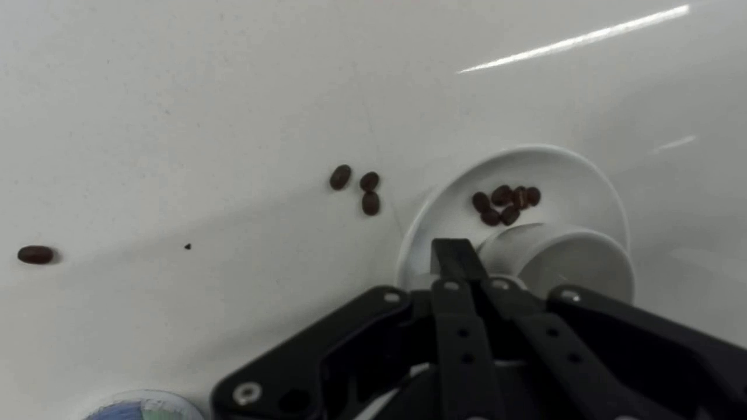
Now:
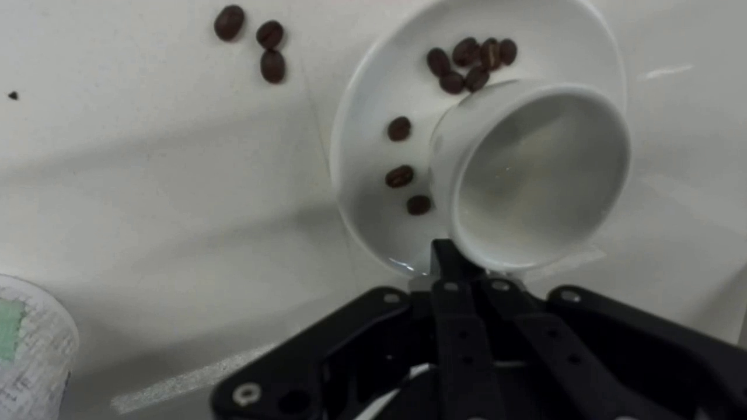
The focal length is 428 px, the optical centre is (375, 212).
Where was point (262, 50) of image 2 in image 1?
[363, 192]
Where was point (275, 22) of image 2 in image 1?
[374, 172]
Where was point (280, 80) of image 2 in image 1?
[376, 213]
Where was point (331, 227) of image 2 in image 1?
hidden
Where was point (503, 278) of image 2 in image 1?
on the gripper
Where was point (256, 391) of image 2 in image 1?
on the gripper
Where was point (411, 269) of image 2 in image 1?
hidden
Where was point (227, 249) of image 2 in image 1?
hidden
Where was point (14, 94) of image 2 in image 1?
[188, 246]
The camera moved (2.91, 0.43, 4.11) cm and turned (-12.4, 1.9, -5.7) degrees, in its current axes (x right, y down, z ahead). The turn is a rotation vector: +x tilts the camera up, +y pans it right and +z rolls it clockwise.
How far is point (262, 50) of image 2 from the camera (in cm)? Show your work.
Match in image 1: (363, 192)
Lens distortion: small
With the camera's turn undone = (363, 192) rotated by (12.4, -1.9, 5.7) degrees = (355, 95)
Parallax in x = 355 - 262 = 93 px
Pixels from centre = 355 - 375 = -20 px
Depth = (focal length × move right - pixels from centre × move ahead) / parallax = (428 × 2.91 - (-20) × 4.11) / 93 = (1245.48 - (-82.2)) / 93 = 1327.68 / 93 = 14.3 cm
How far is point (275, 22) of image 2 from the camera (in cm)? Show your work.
Match in image 1: (374, 172)
Lens distortion: small
With the camera's turn undone = (374, 172) rotated by (12.4, -1.9, 5.7) degrees = (368, 75)
Parallax in x = 368 - 275 = 93 px
Pixels from centre = 368 - 375 = -7 px
Depth = (focal length × move right - pixels from centre × move ahead) / parallax = (428 × 2.91 - (-7) × 4.11) / 93 = (1245.48 - (-28.77)) / 93 = 1274.25 / 93 = 13.7 cm
